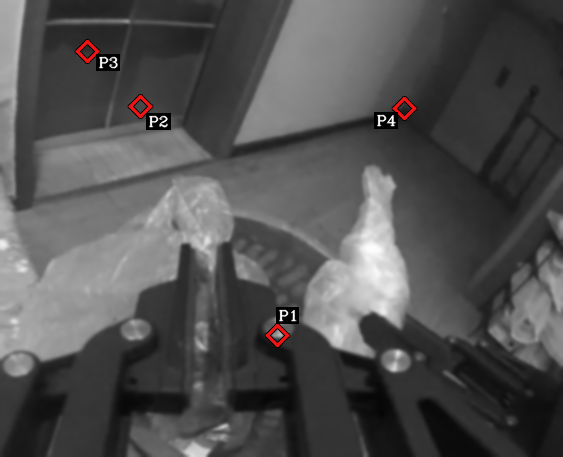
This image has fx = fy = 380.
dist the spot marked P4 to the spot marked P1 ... 3.94 m
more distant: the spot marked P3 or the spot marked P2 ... the spot marked P2
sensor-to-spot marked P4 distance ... 3.61 m
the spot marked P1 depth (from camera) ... 0.08 m
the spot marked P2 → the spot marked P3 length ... 0.42 m
